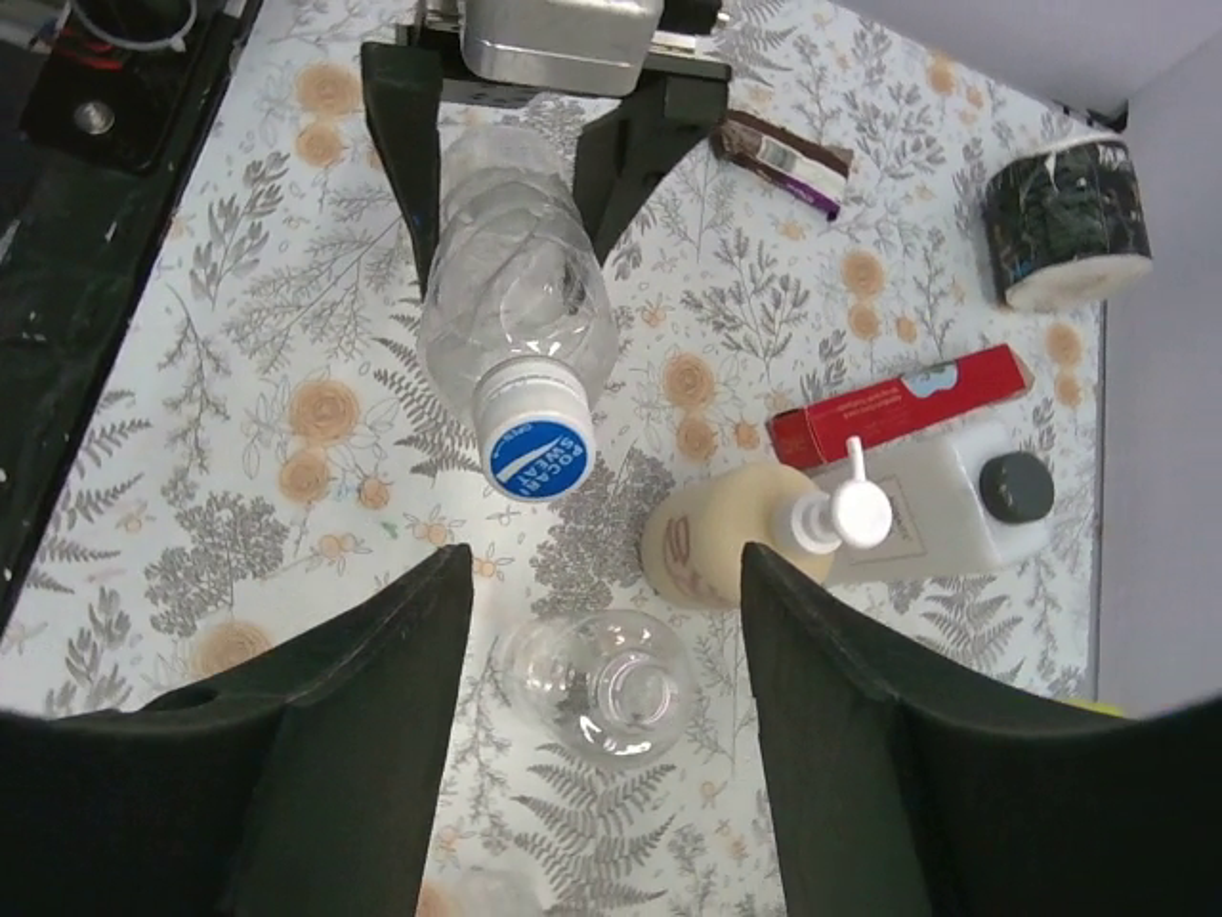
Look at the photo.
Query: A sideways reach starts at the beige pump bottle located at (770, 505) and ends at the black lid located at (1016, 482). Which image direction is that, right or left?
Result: Right
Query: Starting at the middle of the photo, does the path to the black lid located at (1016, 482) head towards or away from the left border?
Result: Away from
